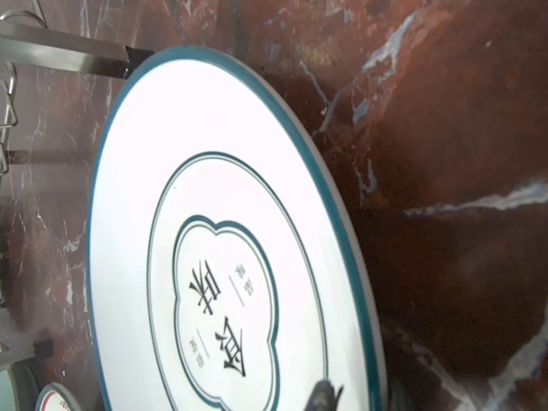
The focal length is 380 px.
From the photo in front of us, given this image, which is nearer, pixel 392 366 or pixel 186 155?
pixel 392 366

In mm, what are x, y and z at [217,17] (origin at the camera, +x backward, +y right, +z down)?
(-170, -23, -77)

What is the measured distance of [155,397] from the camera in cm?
22.1

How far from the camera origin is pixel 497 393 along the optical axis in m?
0.088

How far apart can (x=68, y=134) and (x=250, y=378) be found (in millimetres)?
256

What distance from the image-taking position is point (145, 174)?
19.9 centimetres

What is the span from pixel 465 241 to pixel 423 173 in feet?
0.068

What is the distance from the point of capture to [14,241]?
0.515m

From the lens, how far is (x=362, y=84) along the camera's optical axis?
0.113 meters

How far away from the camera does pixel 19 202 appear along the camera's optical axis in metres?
0.482

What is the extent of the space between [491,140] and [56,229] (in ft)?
1.246

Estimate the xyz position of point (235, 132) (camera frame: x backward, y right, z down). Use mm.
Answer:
(-144, -13, -25)

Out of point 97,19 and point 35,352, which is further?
point 35,352

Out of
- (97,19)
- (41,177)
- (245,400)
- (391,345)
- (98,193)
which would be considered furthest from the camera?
(41,177)

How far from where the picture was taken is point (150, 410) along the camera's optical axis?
22.1 centimetres

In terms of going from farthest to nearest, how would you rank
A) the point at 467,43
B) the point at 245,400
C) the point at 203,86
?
the point at 245,400 > the point at 203,86 > the point at 467,43

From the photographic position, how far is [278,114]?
0.109 meters

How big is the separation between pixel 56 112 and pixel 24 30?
18.1cm

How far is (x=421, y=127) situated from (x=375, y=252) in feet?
0.127

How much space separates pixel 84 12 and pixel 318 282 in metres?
0.265

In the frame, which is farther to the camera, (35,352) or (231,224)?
(35,352)

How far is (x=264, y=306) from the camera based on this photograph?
5.94 inches

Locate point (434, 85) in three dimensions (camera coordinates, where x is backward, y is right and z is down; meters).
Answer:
(-0.094, 0.043, -0.030)
